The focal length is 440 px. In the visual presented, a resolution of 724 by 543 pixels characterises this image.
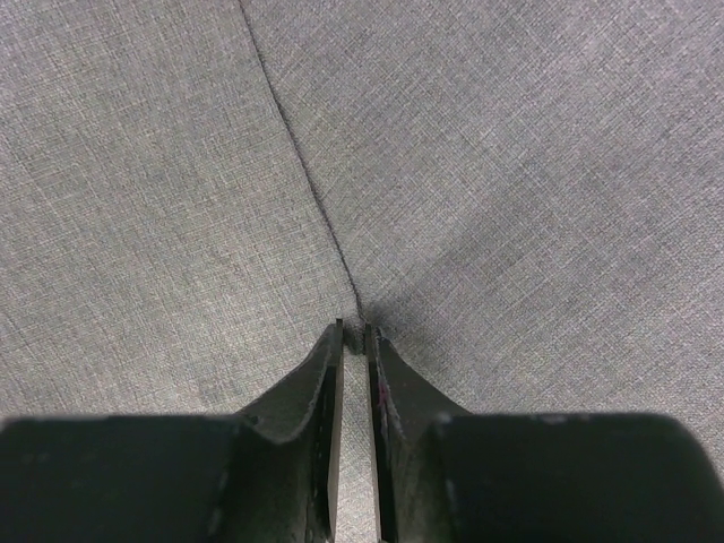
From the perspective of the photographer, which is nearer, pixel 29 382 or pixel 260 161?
pixel 260 161

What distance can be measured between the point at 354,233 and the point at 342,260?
10 mm

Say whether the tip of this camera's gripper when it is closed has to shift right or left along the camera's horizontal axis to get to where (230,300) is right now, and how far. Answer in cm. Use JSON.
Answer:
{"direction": "left", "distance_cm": 4.4}

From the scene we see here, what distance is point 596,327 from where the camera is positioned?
0.454ft

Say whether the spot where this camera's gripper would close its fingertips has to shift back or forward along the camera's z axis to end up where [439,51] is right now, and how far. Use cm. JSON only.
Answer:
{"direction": "back", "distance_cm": 2.1}

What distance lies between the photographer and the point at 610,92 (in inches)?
4.85

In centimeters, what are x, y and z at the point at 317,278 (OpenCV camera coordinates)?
(-1.4, 0.2, 14.9)

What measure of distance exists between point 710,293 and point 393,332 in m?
0.10

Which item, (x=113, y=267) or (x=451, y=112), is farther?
(x=113, y=267)

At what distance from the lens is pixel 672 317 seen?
0.440ft

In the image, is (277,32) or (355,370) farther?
(355,370)

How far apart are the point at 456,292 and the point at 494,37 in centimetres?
7.6

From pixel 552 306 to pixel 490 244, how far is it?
28 mm

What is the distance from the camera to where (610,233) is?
13.2 centimetres

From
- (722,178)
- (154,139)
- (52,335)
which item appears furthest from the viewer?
(52,335)

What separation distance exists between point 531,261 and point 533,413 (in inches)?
2.03

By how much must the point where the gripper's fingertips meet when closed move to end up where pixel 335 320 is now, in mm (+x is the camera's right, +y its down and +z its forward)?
(-6, -4, 2)

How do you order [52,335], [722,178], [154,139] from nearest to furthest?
[722,178] < [154,139] < [52,335]

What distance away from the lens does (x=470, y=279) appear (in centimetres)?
14.1

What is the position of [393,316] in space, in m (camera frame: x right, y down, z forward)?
(0.011, 0.015, 0.148)

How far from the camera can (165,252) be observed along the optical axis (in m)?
0.15

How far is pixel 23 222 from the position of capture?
16.1 cm

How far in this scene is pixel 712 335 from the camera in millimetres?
134

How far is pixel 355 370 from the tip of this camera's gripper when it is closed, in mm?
14

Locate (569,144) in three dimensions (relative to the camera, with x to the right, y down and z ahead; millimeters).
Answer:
(61, -37, 128)

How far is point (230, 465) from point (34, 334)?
6.89 inches

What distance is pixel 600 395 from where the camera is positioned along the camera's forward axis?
143 mm
